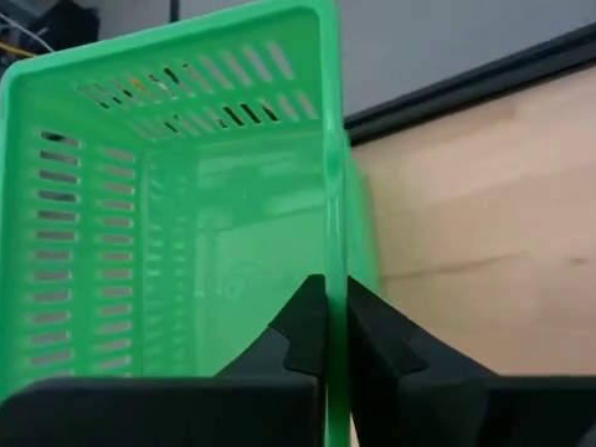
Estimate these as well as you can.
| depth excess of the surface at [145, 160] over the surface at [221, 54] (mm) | 59 |
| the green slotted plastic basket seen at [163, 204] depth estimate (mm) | 186 |
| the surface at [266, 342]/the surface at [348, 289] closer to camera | surface at [266, 342] |
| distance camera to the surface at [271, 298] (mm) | 165 |
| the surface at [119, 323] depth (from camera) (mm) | 171 |
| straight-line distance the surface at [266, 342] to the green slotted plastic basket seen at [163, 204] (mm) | 134 |
